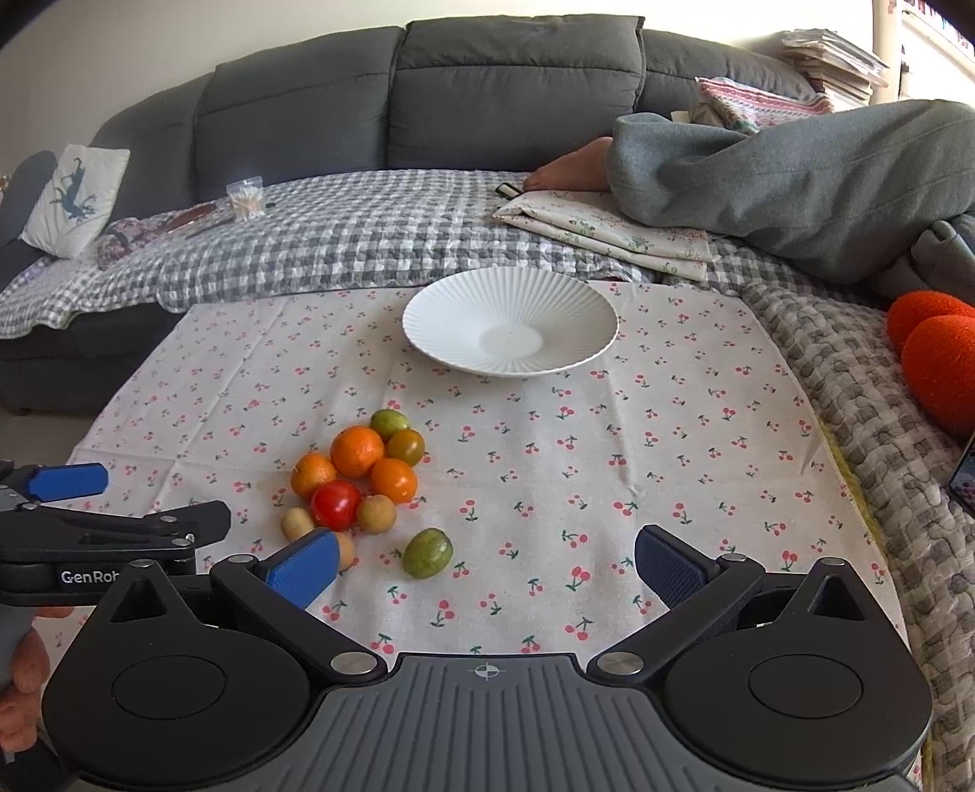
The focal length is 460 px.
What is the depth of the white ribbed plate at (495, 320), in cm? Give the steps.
Actual span ≈ 21.8 cm
Edges: (403, 321), (618, 321)
Span in pixels = 618 - 403 = 215 px
Distance from the camera = focal length · actual span / span in pixels = 460 · 21.8 / 215 = 46.6 cm
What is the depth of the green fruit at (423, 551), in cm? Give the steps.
Actual span ≈ 2.7 cm
Edges: (410, 540), (443, 568)
Span in pixels = √((443 - 410)² + (568 - 540)²) = 43 px
Distance from the camera = focal length · actual span / span in pixels = 460 · 2.7 / 43 = 28.9 cm
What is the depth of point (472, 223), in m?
0.62
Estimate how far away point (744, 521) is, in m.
0.30
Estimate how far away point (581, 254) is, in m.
0.57
